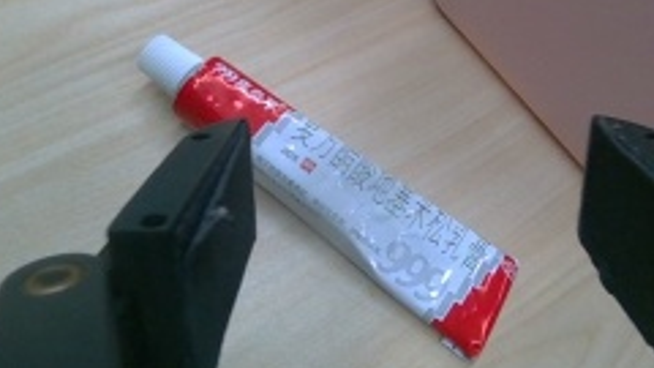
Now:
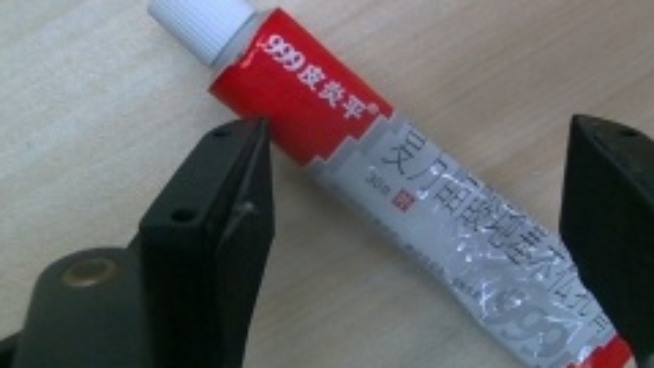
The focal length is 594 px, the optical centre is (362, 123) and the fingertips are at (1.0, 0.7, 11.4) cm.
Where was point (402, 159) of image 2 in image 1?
[305, 137]
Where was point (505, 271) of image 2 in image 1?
[389, 223]
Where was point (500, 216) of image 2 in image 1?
[377, 178]
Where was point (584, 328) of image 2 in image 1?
[457, 270]
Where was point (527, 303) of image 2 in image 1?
[411, 252]
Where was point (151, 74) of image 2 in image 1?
[129, 117]
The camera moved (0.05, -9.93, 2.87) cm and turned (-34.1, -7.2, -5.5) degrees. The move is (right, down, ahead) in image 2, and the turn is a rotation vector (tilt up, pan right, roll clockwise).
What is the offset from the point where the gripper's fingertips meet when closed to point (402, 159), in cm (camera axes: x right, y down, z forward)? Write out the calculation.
In image 1: (305, 137)
Lens distortion: small
Corrected for the turn = (305, 137) rotated by (34.1, 7.2, 5.5) degrees = (397, -261)
Parallax in y = -261 - 159 = -420 px
Pixels from centre = -261 - 123 = -384 px
Depth = (focal length · move down - pixels from centre · move ahead) / parallax = (594 · (-9.93) - (-384) · 2.87) / (-420) = (-5898.42 - (-1102.08)) / (-420) = -4796.34 / (-420) = 11.4 cm
Right of the camera = (x - centre x) · depth / focal length = (402 - 362) · 11.4 / 594 = 0.8 cm
Down from the camera = (y - centre y) · depth / focal length = (159 - 123) · 11.4 / 594 = 0.7 cm
From the fingertips = (right, down, depth) - fingertips = (0.8, 0.7, 11.4) - (1.0, 0.7, 11.4) = (-0.2, 0.0, 0.0) cm
Between the fingers? yes
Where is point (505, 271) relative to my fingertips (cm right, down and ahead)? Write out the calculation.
In image 1: (389, 223)
Lens distortion: small
Corrected for the turn = (389, 223) rotated by (34.1, 7.2, 5.5) degrees = (480, -143)
Parallax in y = -143 - 271 = -414 px
Pixels from centre = -143 - 123 = -266 px
Depth = (focal length · move down - pixels from centre · move ahead) / parallax = (594 · (-9.93) - (-266) · 2.87) / (-414) = (-5898.42 - (-763.42)) / (-414) = -5135 / (-414) = 12.4 cm
Right of the camera = (x - centre x) · depth / focal length = (505 - 362) · 12.4 / 594 = 3.0 cm
Down from the camera = (y - centre y) · depth / focal length = (271 - 123) · 12.4 / 594 = 3.1 cm
From the fingertips = (right, down, depth) - fingertips = (3.0, 3.1, 12.4) - (1.0, 0.7, 11.4) = (2.0, 2.4, 1.0) cm
Between the fingers? no
